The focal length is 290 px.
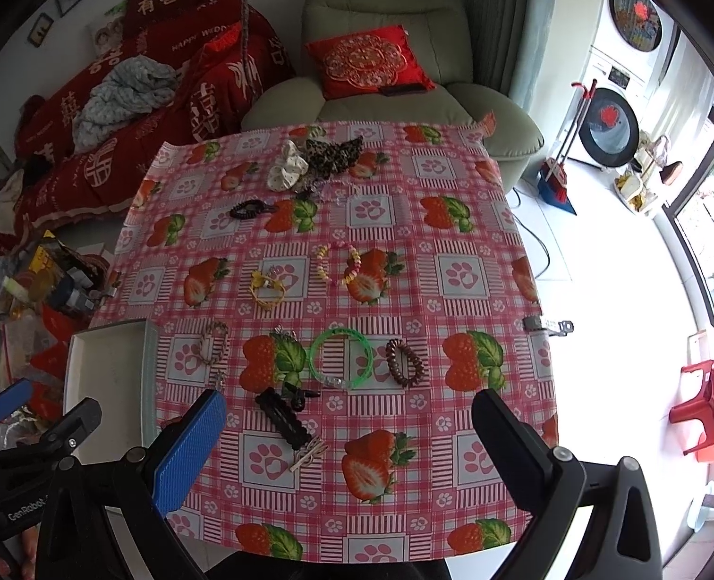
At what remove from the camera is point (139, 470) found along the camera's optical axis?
0.052 metres

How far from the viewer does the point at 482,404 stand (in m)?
0.095

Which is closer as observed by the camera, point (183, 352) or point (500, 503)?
point (500, 503)

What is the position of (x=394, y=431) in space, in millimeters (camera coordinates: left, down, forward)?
(-43, 160, 302)

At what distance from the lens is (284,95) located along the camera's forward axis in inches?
32.46

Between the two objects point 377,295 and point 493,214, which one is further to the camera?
point 493,214

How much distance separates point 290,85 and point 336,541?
1246 mm

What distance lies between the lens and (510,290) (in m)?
0.388

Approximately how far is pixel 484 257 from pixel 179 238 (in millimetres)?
516

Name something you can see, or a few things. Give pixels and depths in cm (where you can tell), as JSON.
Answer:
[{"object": "brown coil tie", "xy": [405, 363]}, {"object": "black hair clip", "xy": [280, 419], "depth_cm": 30.4}, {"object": "beaded bracelet", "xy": [339, 264]}, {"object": "green bangle", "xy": [340, 358]}, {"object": "yellow bracelet", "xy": [266, 290]}, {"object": "small pale clip", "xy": [309, 452], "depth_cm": 29.0}]

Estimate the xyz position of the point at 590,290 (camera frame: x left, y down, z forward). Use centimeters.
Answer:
(-108.2, -1.8, 102.1)

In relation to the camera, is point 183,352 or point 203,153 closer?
point 183,352

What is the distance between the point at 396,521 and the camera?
24.9 cm

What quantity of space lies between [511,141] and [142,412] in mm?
1084

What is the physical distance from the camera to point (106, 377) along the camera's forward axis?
322mm

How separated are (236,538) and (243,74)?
1309 millimetres

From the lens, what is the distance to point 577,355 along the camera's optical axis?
0.894 m

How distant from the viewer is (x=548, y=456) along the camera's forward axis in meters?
0.062
